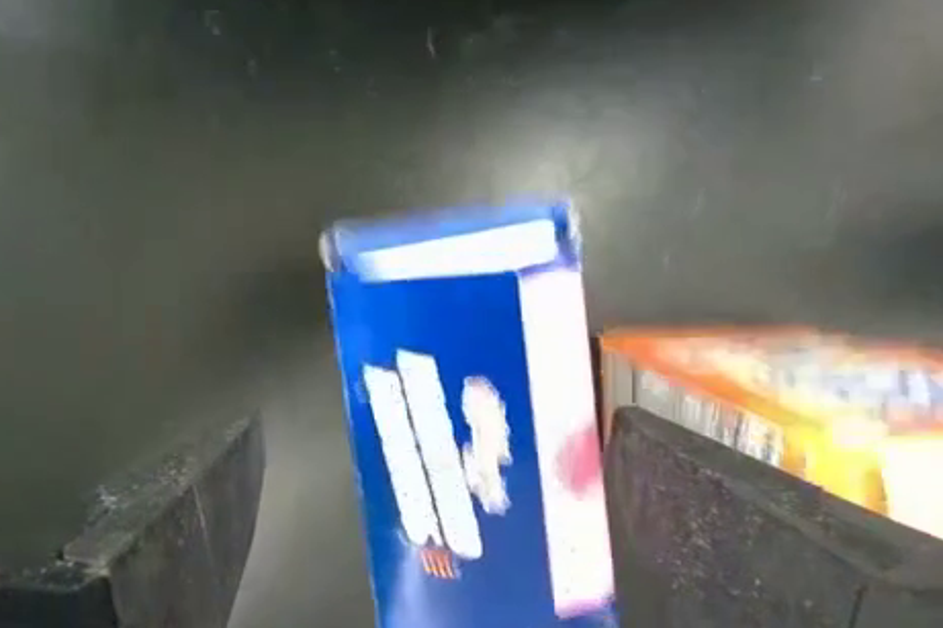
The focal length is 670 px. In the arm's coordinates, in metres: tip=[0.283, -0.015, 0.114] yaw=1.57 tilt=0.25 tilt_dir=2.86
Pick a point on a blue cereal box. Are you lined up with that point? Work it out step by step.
Blue cereal box: pixel (475, 426)
Where the gripper would land: (441, 434)
Gap right in the image ≈ 0.003 m
Gap up in the image ≈ 0.005 m
Image right, in the arm's axes = (cos(yaw), sin(yaw)) = (cos(1.57), sin(1.57)) = (0.001, 1.000)
Image up, in the arm's axes = (-sin(yaw), cos(yaw)) = (-1.000, 0.001)
Move = gap right · image right + gap up · image up = 0.003 · (0.001, 1.000) + 0.005 · (-1.000, 0.001) = (-0.005, 0.003) m
Target = tip + move = (0.283, -0.015) + (-0.005, 0.003) = (0.278, -0.012) m
Length of the move = √((-0.005)² + 0.003²) = 0.006 m
Lined up (within 0.02 m)? 0.006 < 0.02, so yes
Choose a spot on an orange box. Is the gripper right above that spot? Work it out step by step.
Orange box: pixel (827, 406)
Where the gripper would land: (441, 434)
Gap right in the image ≈ 0.089 m
Gap up in the image ≈ -0.004 m
Image right, in the arm's axes = (cos(yaw), sin(yaw)) = (cos(1.57), sin(1.57)) = (0.001, 1.000)
Image up, in the arm's axes = (-sin(yaw), cos(yaw)) = (-1.000, 0.001)
Move = gap right · image right + gap up · image up = 0.089 · (0.001, 1.000) + (-0.004) · (-1.000, 0.001) = (0.004, 0.089) m
Target = tip + move = (0.283, -0.015) + (0.004, 0.089) = (0.287, 0.074) m
Length of the move = √(0.004² + 0.089²) = 0.089 m
Lined up (within 0.02 m)? 0.089 ≥ 0.02, so no
